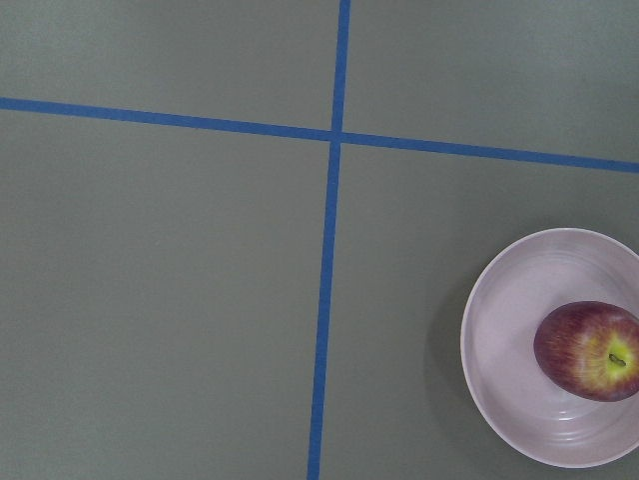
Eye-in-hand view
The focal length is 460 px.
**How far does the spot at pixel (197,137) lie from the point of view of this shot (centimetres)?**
The distance between the lens and the spot at pixel (197,137) is 41.1 centimetres.

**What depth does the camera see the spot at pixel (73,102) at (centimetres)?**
The spot at pixel (73,102) appears at a camera distance of 40.5 centimetres.

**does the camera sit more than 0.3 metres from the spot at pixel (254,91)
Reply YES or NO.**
YES

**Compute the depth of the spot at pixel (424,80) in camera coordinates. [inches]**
In camera coordinates, the spot at pixel (424,80) has a depth of 17.1 inches.

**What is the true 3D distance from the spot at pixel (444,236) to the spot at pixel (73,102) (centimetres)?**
As the crow flies, the spot at pixel (444,236) to the spot at pixel (73,102) is 35.0 centimetres.

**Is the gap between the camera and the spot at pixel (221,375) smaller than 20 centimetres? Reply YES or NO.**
NO

